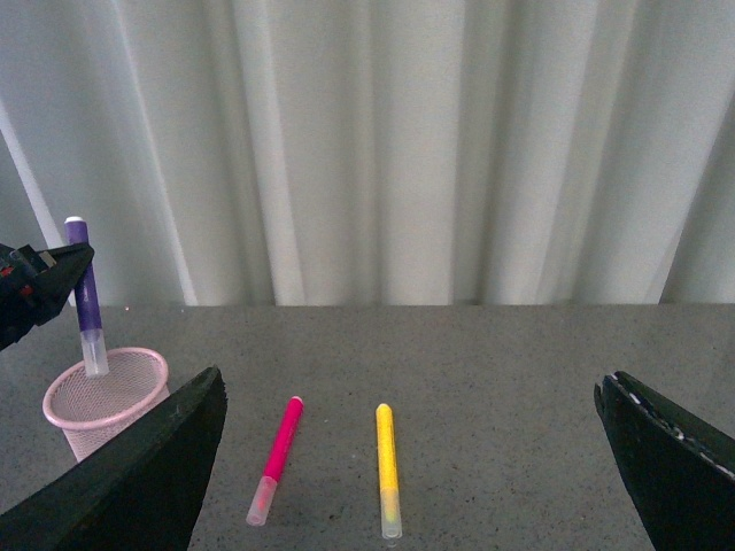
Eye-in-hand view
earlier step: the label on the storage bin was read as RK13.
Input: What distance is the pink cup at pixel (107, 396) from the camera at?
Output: It's about 15 in away.
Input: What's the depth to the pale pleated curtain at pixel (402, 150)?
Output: Approximately 22 in.
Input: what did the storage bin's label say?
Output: RK13
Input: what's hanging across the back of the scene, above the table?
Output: it's a pale curtain hanging in soft vertical folds.
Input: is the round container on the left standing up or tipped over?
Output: standing upright
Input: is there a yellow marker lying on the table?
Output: yes, there is
